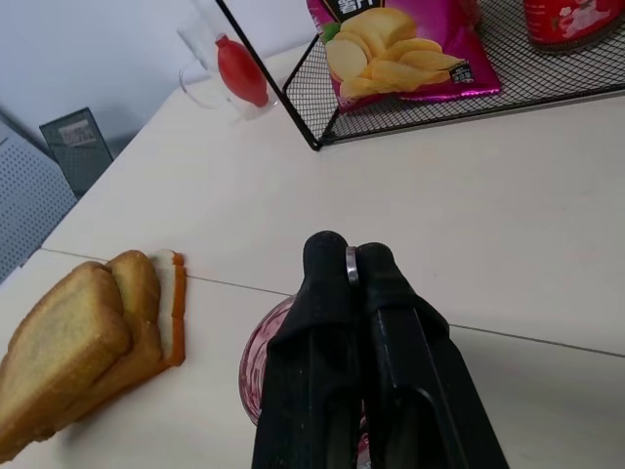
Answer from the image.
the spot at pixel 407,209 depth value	25.8 cm
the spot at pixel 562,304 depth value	17.3 cm
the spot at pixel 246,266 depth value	30.7 cm
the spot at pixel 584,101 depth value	23.8 cm
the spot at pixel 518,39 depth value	31.0 cm
